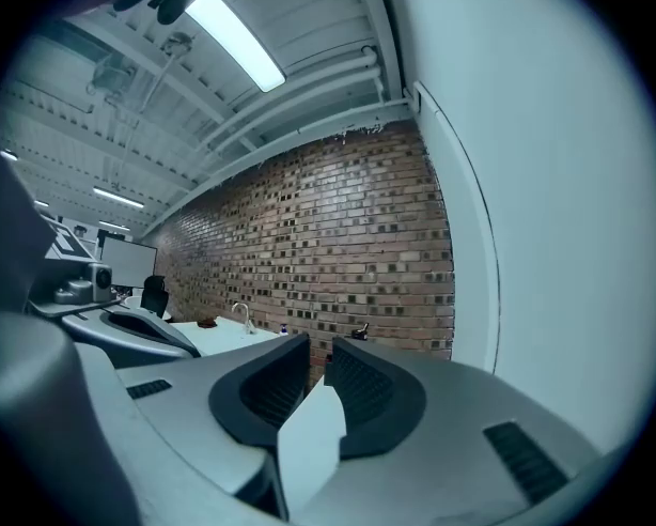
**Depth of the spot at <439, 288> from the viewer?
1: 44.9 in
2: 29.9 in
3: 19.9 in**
2

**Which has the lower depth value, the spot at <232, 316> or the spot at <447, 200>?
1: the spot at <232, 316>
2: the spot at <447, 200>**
2

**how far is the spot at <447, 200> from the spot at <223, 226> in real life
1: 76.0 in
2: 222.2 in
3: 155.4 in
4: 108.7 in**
1

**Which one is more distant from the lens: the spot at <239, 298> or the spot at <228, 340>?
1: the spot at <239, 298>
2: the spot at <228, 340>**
1

